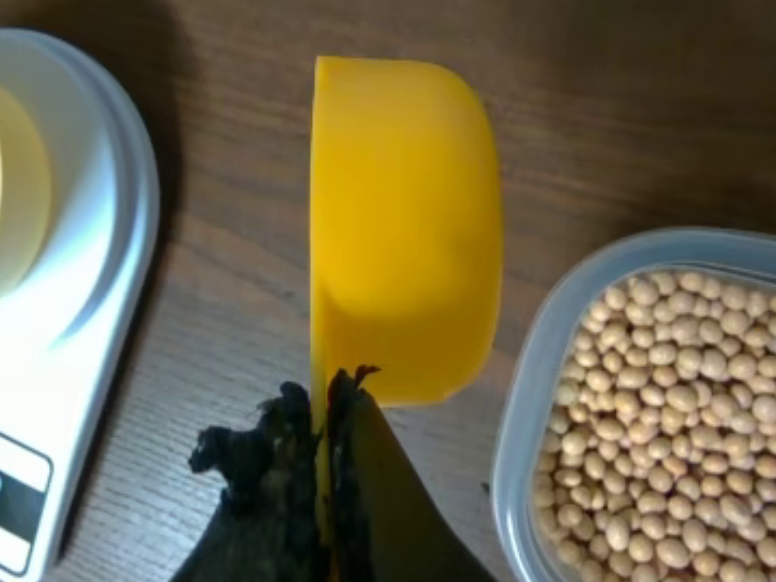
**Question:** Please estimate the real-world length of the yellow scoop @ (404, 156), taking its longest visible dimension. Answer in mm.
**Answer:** 57 millimetres

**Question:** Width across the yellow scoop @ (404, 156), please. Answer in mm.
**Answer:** 31 millimetres

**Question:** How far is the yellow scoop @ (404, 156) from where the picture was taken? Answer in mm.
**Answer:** 109 millimetres

